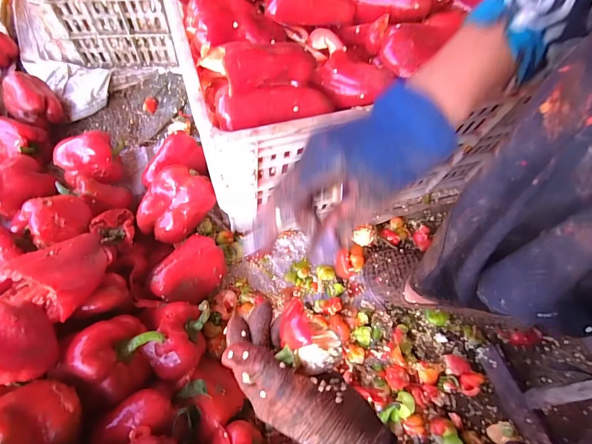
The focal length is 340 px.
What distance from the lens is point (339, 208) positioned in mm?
252

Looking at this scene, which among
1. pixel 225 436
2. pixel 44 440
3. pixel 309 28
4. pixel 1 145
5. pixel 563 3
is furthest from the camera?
pixel 1 145

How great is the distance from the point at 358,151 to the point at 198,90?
8.13 inches

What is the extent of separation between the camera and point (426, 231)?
0.616m

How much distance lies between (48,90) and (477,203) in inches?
29.87

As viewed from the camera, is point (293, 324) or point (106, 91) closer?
point (293, 324)

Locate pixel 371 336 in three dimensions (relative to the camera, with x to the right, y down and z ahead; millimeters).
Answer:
(112, 175, 540)

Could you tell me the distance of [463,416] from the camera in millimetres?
525

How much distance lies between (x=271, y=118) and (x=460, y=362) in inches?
17.92

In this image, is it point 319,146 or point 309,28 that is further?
point 309,28

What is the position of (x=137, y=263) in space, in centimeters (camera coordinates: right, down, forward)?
(-24.1, 6.3, 49.6)

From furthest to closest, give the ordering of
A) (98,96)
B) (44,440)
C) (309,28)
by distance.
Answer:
(98,96) > (309,28) > (44,440)

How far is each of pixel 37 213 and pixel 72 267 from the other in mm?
112

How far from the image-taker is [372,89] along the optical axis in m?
0.387

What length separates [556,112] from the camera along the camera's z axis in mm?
170

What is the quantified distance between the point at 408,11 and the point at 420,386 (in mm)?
505

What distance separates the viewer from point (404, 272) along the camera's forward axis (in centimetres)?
56.9

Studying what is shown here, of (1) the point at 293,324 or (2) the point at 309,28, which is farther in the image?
(2) the point at 309,28

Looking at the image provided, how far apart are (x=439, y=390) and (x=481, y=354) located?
0.272 feet

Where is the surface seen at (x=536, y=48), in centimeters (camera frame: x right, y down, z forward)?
(16.1, -11.8, 25.2)

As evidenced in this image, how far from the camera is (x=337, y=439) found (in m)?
0.248

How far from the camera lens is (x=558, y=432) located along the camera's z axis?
0.520 m

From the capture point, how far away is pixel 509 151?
20.1cm
